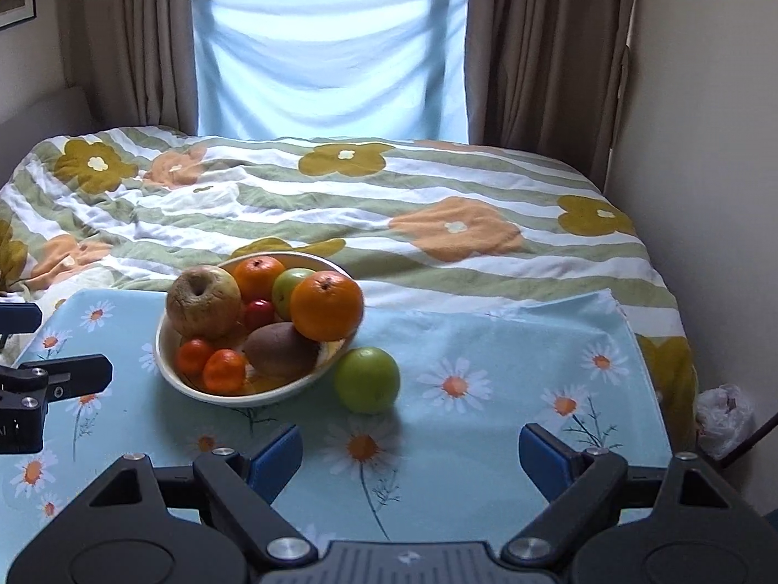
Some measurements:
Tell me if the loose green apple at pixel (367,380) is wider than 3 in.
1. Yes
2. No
2. No
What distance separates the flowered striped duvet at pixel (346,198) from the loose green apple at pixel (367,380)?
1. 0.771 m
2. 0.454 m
1. 0.771 m
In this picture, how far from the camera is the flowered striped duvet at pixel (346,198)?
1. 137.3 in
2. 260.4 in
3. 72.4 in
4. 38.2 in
4. 38.2 in
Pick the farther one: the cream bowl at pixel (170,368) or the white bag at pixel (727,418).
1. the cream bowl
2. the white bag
2. the white bag
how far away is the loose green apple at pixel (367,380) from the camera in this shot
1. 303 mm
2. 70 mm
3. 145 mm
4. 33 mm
1. 303 mm
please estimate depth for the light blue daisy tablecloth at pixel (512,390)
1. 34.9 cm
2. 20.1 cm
1. 34.9 cm
